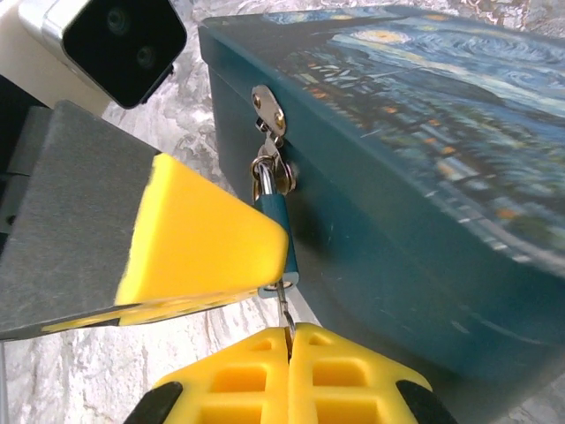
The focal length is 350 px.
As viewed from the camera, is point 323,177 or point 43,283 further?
point 323,177

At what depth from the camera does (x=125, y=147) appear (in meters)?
0.078

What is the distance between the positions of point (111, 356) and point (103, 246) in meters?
0.235

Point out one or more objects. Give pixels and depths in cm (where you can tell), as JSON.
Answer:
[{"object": "Starry Night box", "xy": [424, 177], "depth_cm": 6.6}, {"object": "key", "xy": [284, 309]}]

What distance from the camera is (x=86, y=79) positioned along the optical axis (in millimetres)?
123

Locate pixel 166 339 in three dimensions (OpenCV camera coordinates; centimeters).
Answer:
(-8.3, 9.0, 24.4)

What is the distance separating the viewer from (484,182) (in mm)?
66

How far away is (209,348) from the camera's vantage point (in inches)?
8.73

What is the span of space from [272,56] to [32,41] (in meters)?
0.081

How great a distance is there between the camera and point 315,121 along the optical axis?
3.45 inches

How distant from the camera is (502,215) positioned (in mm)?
59

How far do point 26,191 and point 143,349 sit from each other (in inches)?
8.13

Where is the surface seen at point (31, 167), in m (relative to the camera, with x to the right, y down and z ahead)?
(-0.063, -0.011, 0.085)

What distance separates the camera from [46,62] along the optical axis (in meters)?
0.118

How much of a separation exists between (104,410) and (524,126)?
11.38 inches

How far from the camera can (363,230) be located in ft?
0.282

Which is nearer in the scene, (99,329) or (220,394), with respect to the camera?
(220,394)
